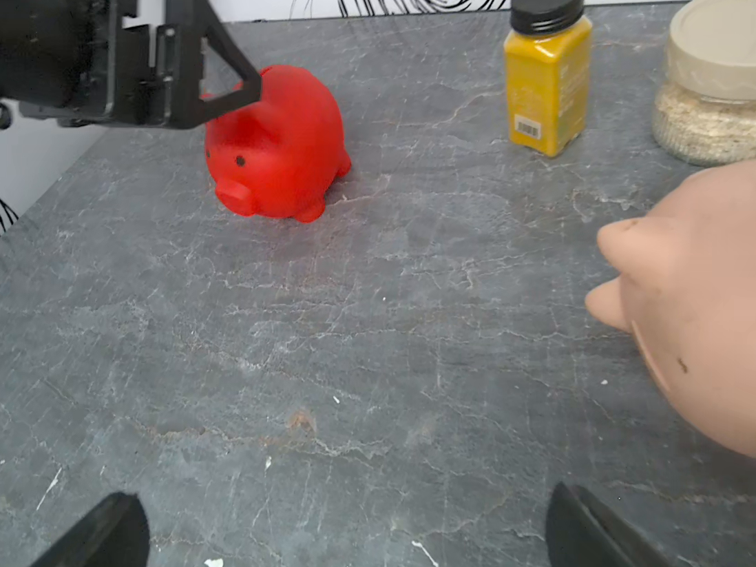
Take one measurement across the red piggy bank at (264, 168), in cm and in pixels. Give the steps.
True span ≈ 11.5 cm
Edges: (226, 206), (335, 101)
Span in pixels = √((335 - 226)² + (206 - 101)²) = 151 px
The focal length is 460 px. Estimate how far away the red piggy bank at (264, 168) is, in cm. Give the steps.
Depth = focal length · true span / span in pixels = 460 · 11.5 / 151 = 35.0 cm
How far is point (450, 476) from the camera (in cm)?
24.1
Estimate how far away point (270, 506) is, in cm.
26.2
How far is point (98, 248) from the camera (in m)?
0.468
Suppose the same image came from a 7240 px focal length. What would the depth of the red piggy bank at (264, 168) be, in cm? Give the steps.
Depth = focal length · true span / span in pixels = 7240 · 11.5 / 151 = 551.4 cm
